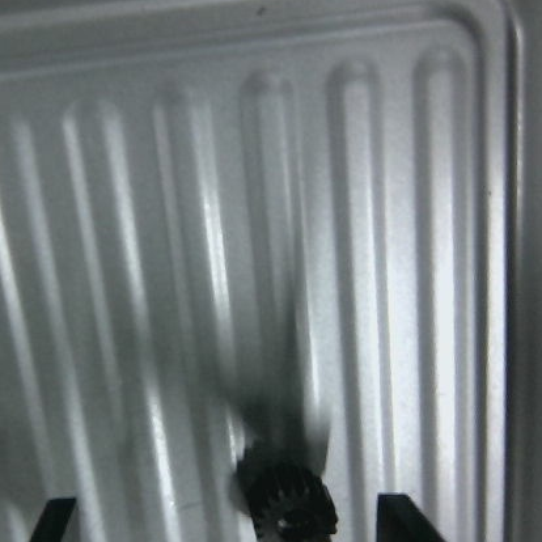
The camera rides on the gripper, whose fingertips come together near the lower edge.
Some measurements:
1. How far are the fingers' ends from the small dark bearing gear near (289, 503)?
20mm
